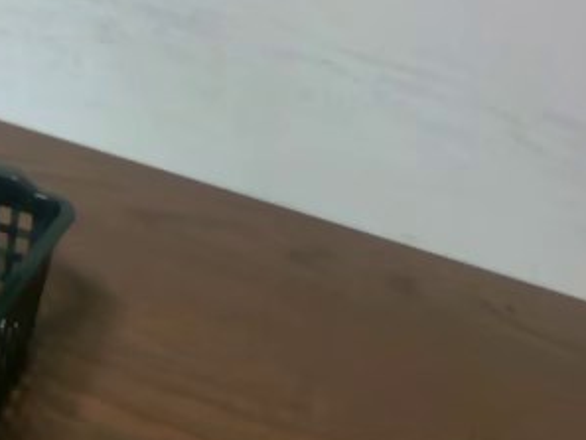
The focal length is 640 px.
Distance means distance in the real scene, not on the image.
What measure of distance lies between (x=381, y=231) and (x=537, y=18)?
0.220 meters

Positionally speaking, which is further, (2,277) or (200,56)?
(200,56)

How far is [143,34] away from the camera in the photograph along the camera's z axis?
563 millimetres

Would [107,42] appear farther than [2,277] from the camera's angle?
Yes

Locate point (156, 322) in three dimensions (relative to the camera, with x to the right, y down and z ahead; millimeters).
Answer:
(-89, 67, 408)

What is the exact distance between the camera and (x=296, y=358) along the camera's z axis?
1.383 ft

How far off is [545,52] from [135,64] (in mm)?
344

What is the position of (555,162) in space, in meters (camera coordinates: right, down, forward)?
(0.226, -0.048, 0.589)

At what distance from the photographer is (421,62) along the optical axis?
1.836 ft

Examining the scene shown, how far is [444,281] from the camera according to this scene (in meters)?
0.591

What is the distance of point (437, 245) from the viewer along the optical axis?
63.2cm

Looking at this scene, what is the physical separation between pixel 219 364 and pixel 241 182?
0.260 m

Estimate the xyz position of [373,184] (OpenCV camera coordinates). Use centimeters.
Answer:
(7.3, -3.2, 60.9)

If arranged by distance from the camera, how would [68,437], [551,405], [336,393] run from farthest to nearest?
[551,405], [336,393], [68,437]

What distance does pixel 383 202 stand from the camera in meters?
0.617

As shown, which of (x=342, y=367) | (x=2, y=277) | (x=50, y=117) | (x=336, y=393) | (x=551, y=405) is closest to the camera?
(x=2, y=277)

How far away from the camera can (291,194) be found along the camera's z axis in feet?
2.034

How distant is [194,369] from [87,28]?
34.2 cm

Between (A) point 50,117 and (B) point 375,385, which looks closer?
(B) point 375,385

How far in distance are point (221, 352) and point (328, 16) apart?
300 millimetres

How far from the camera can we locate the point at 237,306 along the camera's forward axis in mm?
454

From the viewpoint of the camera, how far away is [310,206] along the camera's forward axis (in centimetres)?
62.4

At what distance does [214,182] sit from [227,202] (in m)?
0.028
